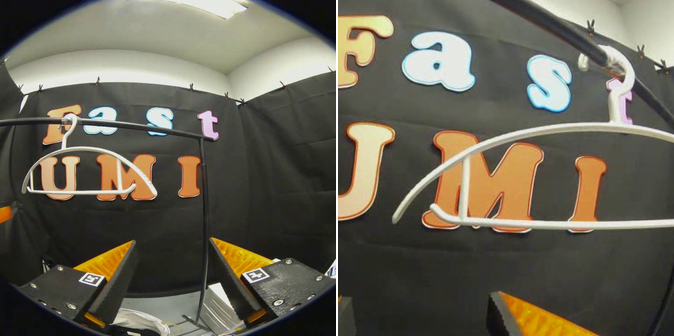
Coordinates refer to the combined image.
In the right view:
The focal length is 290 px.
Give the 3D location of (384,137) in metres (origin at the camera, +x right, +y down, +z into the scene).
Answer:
(-0.322, -0.094, 0.714)

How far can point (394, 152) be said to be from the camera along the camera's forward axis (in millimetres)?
728

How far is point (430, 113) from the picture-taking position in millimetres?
780

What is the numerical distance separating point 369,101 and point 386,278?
22.74 inches

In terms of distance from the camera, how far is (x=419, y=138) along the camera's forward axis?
75.9 centimetres

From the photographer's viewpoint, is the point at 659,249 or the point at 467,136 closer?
the point at 467,136

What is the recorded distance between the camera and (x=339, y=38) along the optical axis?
677 millimetres

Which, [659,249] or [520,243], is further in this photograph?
[659,249]

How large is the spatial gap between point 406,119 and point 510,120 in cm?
32.2

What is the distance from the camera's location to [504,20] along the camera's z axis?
0.905 metres

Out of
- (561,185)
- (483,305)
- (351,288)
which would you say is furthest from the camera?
(561,185)

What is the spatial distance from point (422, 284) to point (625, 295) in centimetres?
84.6

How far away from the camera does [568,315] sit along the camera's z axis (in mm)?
922

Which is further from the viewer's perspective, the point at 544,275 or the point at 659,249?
the point at 659,249

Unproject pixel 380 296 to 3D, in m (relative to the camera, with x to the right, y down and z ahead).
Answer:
(-0.335, 0.422, 0.686)

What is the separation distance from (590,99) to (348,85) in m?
0.813

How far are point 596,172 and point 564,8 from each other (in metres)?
1.348

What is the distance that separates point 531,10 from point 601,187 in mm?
878

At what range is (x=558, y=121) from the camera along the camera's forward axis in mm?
943

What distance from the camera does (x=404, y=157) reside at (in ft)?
2.425

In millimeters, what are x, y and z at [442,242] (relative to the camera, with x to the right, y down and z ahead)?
(-171, 235, 760)

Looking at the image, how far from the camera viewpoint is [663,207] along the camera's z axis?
1.080 m

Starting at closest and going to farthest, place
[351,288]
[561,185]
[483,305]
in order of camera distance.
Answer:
[351,288], [483,305], [561,185]
